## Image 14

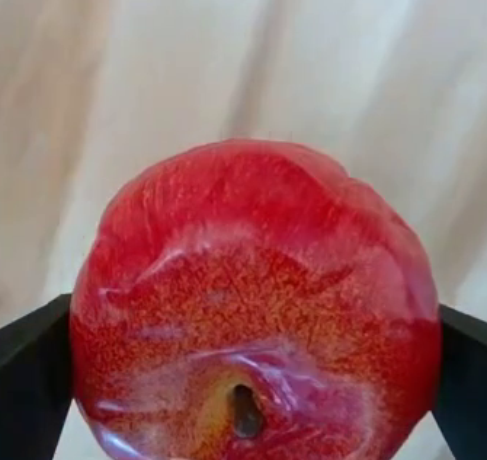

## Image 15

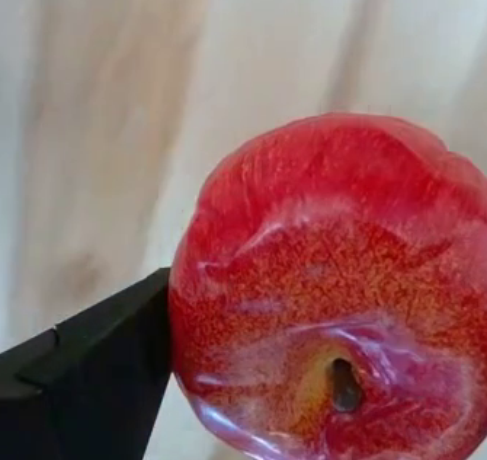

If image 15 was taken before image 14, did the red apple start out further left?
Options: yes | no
no
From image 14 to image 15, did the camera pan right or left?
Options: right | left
left
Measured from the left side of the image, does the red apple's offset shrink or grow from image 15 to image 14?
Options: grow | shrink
shrink
